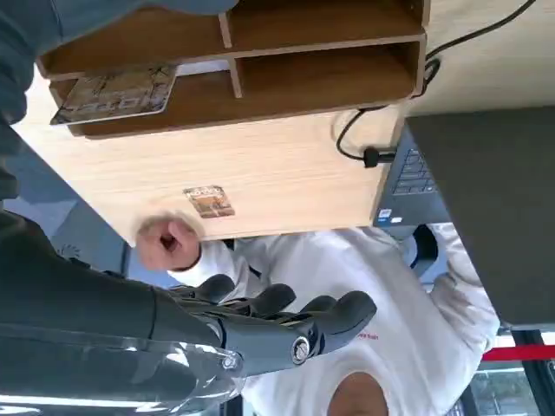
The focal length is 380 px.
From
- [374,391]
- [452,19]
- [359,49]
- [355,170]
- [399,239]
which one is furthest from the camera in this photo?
[399,239]

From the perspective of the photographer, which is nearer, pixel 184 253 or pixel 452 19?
pixel 452 19

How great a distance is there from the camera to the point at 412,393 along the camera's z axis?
0.805 metres

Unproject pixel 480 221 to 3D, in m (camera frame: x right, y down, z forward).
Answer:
(0.164, 0.011, 0.303)

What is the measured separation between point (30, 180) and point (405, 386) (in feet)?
5.651

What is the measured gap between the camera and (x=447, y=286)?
896 mm

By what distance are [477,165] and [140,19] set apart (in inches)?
12.07

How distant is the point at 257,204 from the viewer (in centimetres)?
56.8

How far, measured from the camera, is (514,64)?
1.187ft

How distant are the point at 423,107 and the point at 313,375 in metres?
0.626

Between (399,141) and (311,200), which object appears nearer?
(399,141)

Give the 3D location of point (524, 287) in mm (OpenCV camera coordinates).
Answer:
(171, 55, 260)

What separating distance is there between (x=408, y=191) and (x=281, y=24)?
0.393 metres

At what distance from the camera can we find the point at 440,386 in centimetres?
81.6

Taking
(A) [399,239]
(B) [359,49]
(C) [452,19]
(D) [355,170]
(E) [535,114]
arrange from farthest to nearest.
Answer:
(A) [399,239]
(D) [355,170]
(E) [535,114]
(C) [452,19]
(B) [359,49]

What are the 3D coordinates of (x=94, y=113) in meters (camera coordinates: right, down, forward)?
(-0.084, -0.044, 0.171)

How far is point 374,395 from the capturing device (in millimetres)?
764

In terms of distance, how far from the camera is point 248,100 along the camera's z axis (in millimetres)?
215

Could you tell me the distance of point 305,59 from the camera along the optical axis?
0.228 m

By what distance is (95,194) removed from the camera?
0.514 m

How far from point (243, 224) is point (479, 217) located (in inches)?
15.27

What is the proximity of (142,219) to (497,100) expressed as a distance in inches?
19.64

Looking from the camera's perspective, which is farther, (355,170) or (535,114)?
(355,170)
